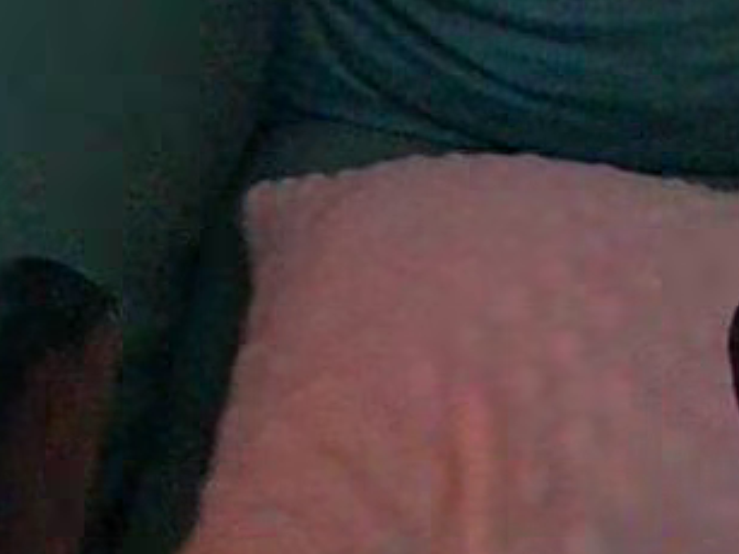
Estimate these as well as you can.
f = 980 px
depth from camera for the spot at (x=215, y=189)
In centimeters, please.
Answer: 40.6 centimeters
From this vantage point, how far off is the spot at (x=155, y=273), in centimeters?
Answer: 33.6 centimeters
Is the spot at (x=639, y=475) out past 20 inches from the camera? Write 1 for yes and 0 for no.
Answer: 0
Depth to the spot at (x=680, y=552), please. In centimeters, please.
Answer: 24.1 centimeters
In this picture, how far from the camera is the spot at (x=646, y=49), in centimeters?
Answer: 51.5 centimeters
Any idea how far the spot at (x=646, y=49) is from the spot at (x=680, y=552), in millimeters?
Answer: 339 millimeters
